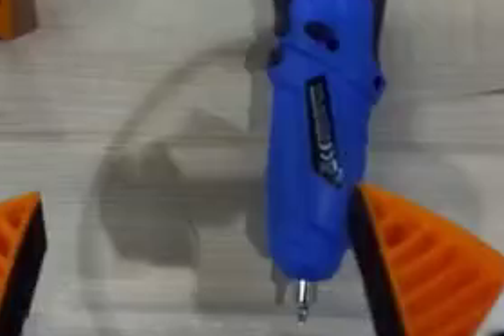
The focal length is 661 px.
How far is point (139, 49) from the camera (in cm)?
34.4
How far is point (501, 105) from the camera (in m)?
0.336
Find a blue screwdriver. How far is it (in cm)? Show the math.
Pixel: (330, 75)
Edges: (270, 82), (381, 85)
Apparent size = √((381 − 270)² + (85 − 82)²) = 111 px
Physical size ≈ 5.3 cm
Depth = focal length × physical size ÷ apparent size = 661 × 5.3 ÷ 111 = 31.6 cm
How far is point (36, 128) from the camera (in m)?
0.351
